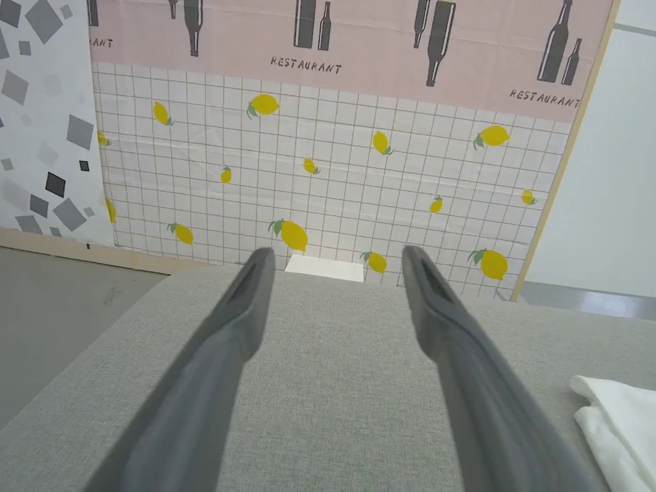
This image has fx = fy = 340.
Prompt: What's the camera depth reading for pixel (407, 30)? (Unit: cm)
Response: approximately 77.2 cm

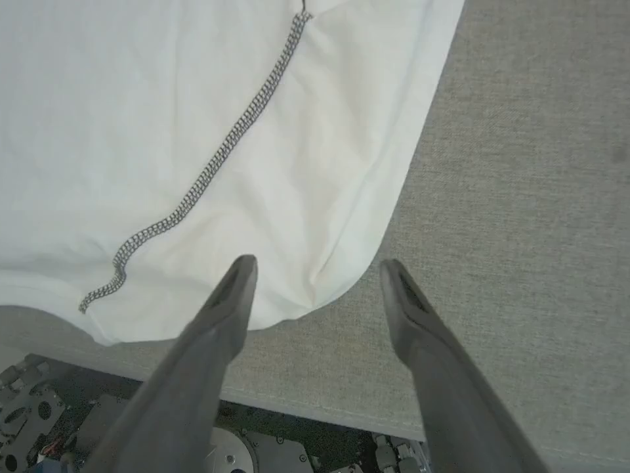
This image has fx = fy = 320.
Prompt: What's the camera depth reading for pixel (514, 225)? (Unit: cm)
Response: approximately 14.2 cm

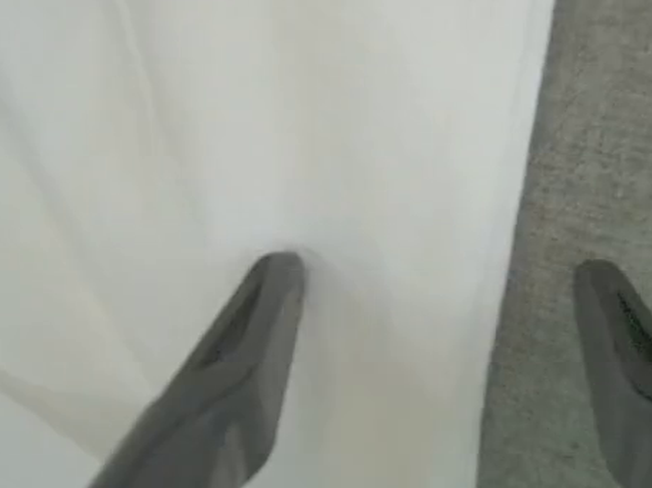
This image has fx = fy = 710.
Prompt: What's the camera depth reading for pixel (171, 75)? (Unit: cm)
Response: approximately 12.6 cm

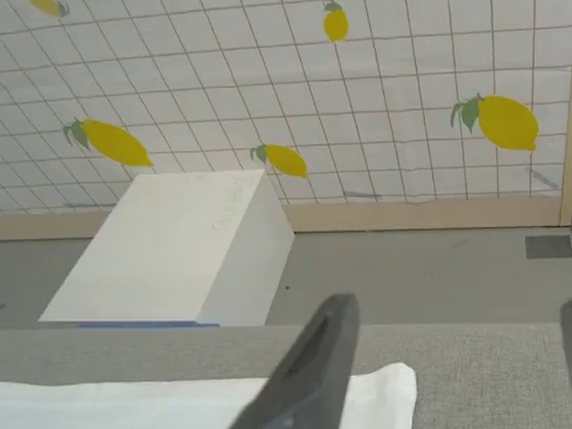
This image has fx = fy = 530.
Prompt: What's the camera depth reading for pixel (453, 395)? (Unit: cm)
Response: approximately 26.0 cm

